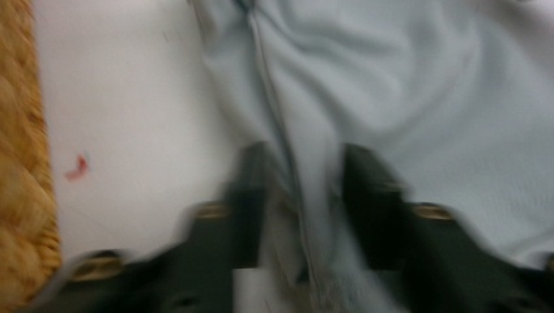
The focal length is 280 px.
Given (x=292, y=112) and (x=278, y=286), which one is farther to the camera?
(x=292, y=112)

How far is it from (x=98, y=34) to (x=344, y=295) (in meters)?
0.189

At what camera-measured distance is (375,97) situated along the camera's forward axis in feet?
0.482

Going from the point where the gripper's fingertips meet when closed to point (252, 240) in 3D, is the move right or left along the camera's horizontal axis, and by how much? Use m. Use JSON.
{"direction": "left", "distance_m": 0.018}

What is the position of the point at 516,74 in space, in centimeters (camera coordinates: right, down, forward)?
(14.9, -5.1, 17.5)

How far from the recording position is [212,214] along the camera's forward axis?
0.068m

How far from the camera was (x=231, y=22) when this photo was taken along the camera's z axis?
167 millimetres

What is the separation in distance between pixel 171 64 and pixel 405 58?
13.8 cm

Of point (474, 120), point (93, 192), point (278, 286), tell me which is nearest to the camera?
point (278, 286)

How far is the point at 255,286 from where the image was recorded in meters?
0.105

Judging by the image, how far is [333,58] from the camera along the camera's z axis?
16.1 cm

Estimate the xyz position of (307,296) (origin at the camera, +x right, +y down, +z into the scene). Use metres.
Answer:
(0.010, 0.046, 0.092)

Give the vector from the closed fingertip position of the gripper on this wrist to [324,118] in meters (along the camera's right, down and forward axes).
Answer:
(0.011, -0.024, 0.017)

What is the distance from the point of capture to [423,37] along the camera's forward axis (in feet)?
0.595

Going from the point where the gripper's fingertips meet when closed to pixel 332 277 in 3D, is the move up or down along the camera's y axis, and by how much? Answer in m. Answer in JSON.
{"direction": "down", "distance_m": 0.033}

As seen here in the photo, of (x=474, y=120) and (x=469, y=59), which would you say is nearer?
(x=474, y=120)

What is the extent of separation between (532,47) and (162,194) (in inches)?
9.89

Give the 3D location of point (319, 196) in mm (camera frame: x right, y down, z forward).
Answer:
(15, 14, 103)

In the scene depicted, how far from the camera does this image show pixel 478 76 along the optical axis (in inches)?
6.78

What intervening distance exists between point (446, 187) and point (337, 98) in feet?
0.204

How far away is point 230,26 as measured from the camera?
16.6 centimetres

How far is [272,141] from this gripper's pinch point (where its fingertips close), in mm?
20

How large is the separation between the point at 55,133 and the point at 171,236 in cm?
7.7

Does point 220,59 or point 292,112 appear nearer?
point 292,112

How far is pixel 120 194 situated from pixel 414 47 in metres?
0.184

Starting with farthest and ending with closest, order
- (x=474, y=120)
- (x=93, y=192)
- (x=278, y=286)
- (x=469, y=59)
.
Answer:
(x=469, y=59) → (x=474, y=120) → (x=93, y=192) → (x=278, y=286)

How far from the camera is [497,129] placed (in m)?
0.149
